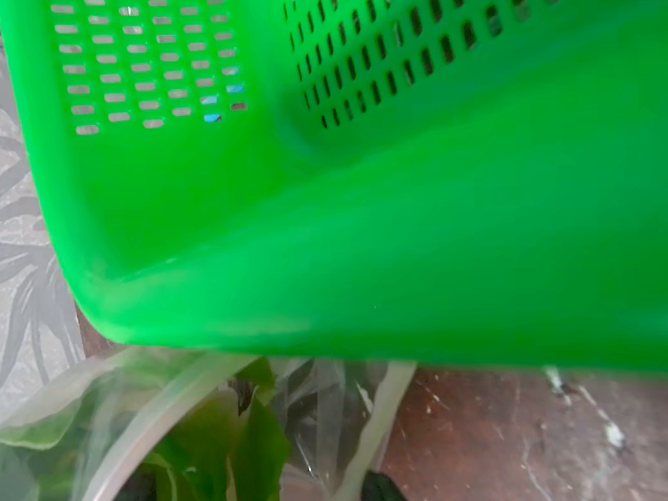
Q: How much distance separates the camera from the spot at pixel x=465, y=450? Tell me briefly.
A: The estimated depth of the spot at pixel x=465, y=450 from the camera is 15.2 cm.
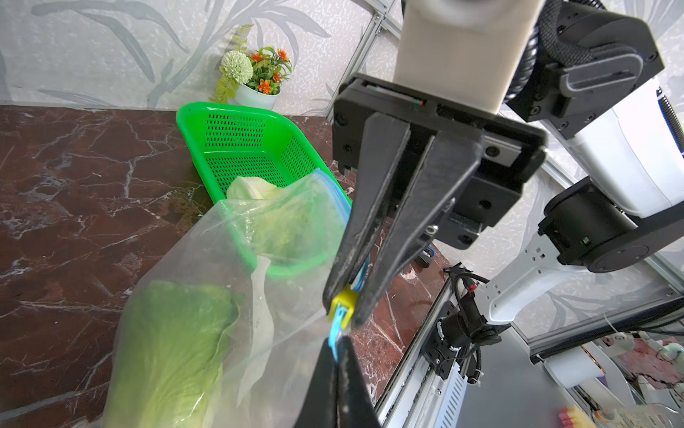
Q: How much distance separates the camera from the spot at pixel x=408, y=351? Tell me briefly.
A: The estimated depth of the spot at pixel x=408, y=351 from the camera is 50.9 cm.
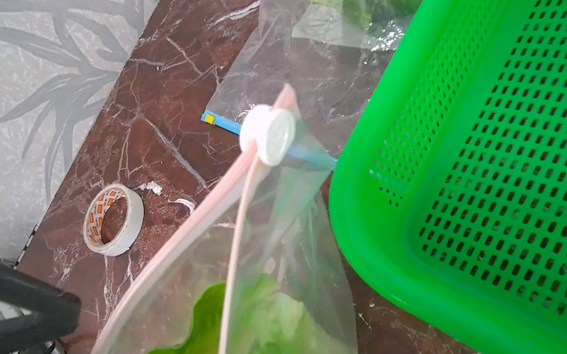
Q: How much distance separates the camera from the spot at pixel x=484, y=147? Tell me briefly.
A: The estimated depth of the spot at pixel x=484, y=147 from the camera is 30.2 cm.
